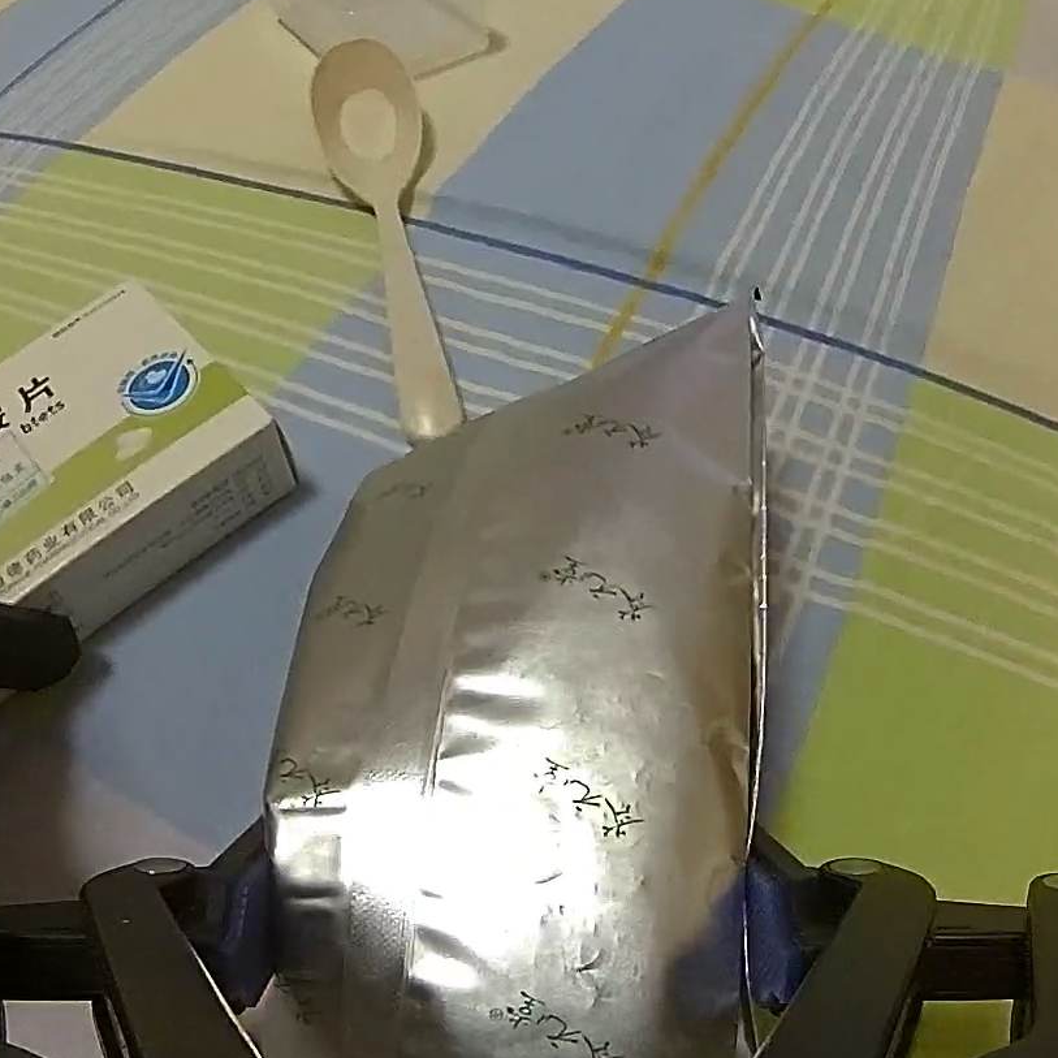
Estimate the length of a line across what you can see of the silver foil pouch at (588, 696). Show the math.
Actual size ~ 6.2 cm
Edge pixels: (287, 683), (759, 704)
Apparent size = sqrt((759 - 287)**2 + (704 - 683)**2) = 472 px
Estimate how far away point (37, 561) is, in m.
0.183
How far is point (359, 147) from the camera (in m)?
0.280
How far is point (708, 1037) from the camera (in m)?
0.102
